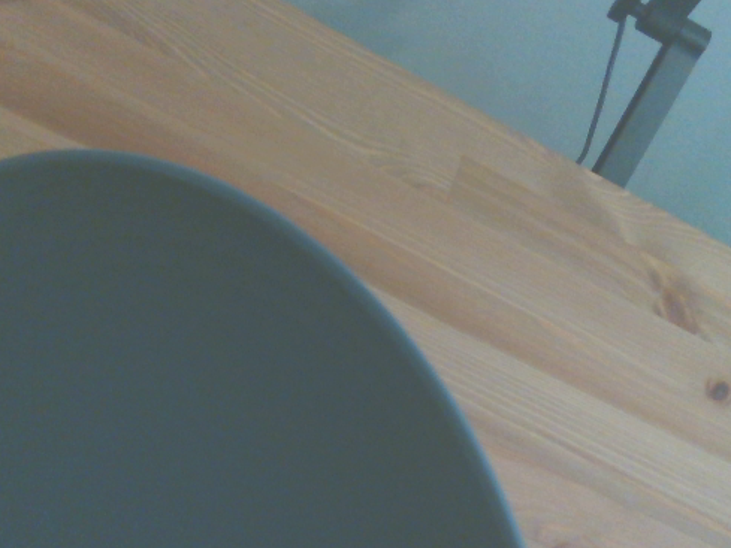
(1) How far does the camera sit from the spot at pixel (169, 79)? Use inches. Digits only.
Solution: 22.3
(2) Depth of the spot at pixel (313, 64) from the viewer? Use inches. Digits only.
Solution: 24.1
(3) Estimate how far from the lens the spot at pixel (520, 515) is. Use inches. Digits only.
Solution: 20.7
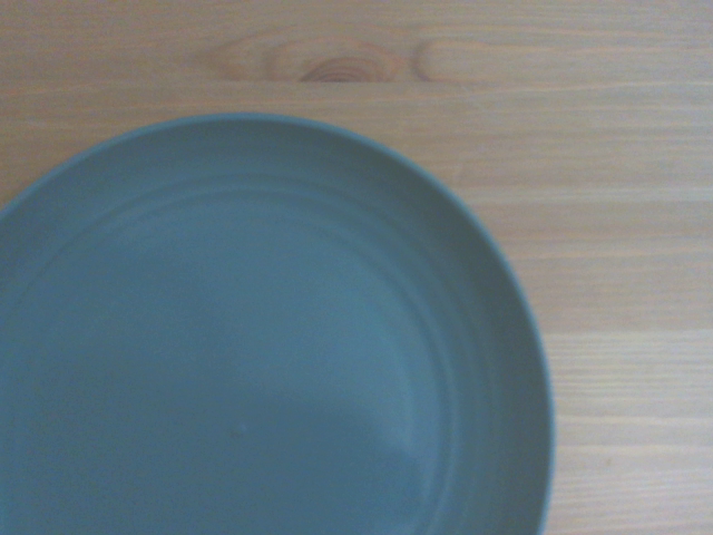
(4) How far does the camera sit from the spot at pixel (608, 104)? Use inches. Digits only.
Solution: 10.3
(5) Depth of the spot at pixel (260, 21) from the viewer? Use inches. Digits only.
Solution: 10.0
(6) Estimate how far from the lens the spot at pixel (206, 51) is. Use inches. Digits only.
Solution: 9.8
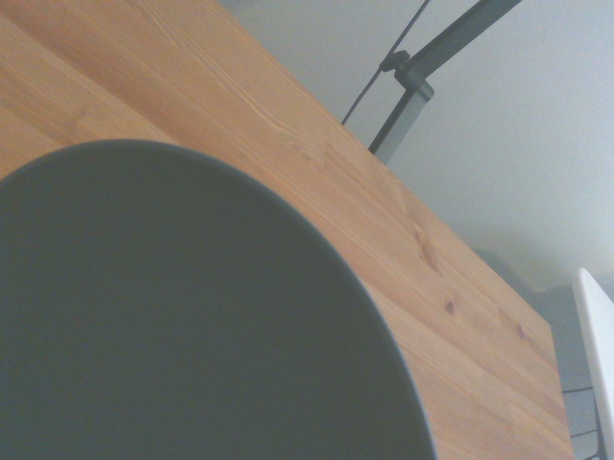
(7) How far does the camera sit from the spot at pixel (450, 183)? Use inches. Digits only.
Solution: 43.1
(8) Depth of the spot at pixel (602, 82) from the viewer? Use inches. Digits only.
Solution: 35.5
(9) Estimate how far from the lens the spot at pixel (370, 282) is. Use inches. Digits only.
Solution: 21.2
